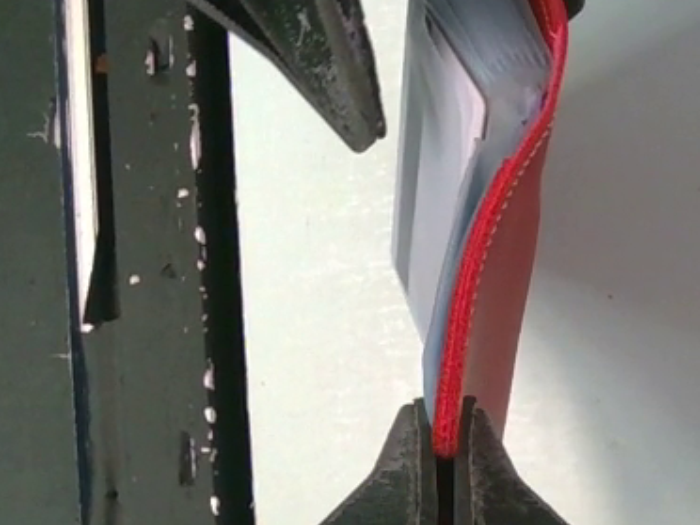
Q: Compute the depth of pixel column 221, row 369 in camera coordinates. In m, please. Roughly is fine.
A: 0.31 m
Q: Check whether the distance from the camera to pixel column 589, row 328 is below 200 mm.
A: no
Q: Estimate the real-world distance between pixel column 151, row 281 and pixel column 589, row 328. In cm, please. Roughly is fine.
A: 17 cm
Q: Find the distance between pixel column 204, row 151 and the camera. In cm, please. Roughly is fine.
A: 32 cm
